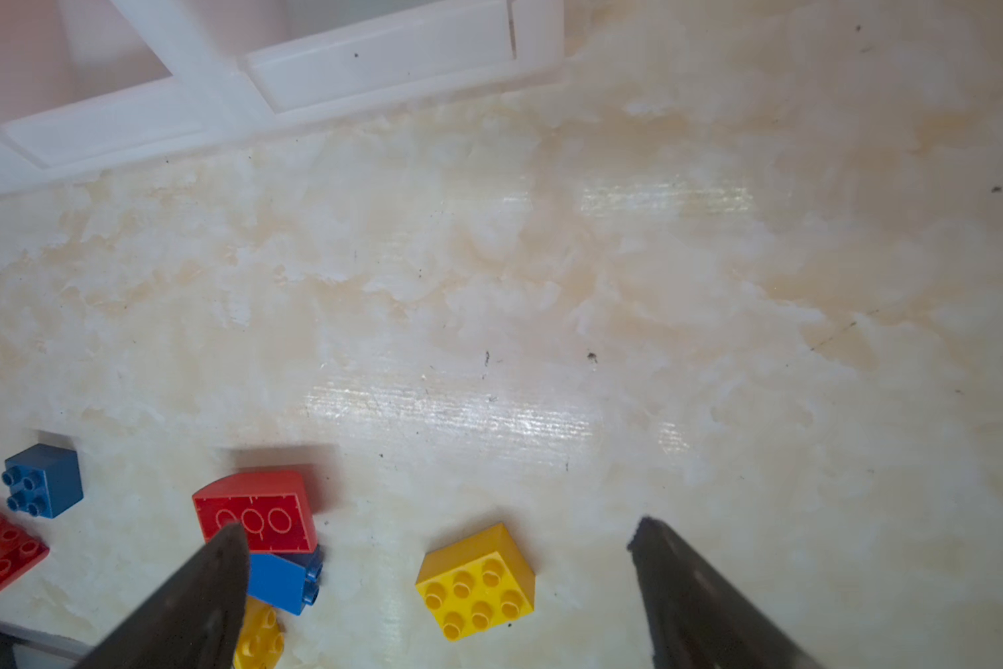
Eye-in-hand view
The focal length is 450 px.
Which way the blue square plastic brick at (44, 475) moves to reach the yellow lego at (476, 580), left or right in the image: right.
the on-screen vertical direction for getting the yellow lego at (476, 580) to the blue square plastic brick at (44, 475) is up
